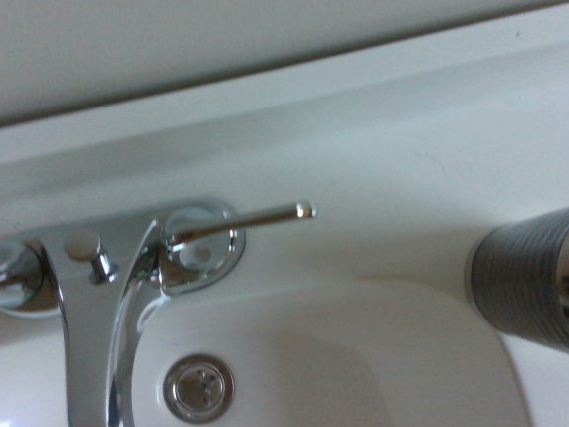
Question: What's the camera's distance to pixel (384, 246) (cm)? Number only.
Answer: 32.0

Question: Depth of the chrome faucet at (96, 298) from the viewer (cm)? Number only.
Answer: 27.9

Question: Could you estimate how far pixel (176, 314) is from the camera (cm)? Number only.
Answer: 32.1

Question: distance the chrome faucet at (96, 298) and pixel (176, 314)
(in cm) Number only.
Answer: 5.3

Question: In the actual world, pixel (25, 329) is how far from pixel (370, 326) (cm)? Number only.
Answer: 18.2

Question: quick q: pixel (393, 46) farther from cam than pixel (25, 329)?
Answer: Nope.

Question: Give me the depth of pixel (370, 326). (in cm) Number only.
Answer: 31.6

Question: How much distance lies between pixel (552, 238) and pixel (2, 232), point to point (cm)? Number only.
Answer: 27.2

